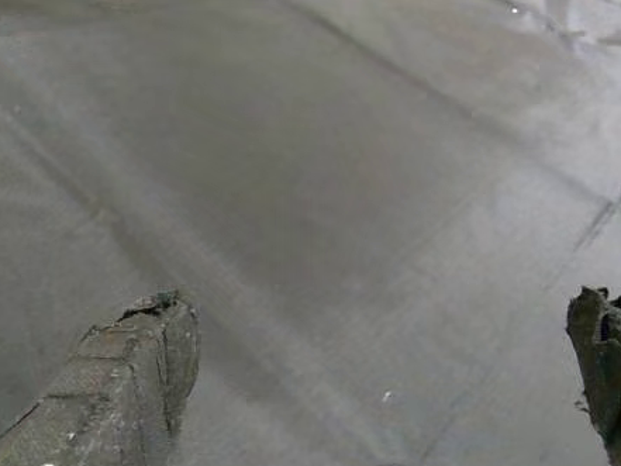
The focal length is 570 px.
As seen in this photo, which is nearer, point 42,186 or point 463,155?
point 42,186

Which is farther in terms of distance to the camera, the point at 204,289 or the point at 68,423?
the point at 204,289

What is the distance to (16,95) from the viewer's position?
9.76 inches

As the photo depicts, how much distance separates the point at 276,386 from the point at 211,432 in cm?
2.5

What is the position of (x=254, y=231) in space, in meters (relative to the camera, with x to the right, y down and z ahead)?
(-0.022, 0.000, 0.224)

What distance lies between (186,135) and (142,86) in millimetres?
39

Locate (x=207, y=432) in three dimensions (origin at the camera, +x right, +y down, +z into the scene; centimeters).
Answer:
(-3.0, 5.8, 16.5)

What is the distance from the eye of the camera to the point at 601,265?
10.29 inches

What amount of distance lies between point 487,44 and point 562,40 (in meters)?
0.087

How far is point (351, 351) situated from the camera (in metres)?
0.196

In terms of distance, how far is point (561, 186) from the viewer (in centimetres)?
30.0

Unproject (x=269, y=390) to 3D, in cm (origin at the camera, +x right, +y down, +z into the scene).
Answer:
(-1.3, 5.0, 17.9)

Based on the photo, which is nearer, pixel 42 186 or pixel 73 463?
pixel 73 463

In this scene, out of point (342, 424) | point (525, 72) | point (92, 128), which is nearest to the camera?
point (342, 424)

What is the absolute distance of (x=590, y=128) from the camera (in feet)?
1.155

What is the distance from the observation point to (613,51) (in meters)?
0.460

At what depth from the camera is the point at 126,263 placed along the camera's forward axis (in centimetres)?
20.0

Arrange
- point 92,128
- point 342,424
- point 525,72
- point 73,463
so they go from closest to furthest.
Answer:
point 73,463
point 342,424
point 92,128
point 525,72

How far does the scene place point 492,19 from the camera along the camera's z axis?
1.444 feet

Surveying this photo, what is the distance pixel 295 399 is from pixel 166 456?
92 millimetres

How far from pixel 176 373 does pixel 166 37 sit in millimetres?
254

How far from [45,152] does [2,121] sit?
2.4 cm

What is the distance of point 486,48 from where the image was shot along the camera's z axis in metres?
0.399
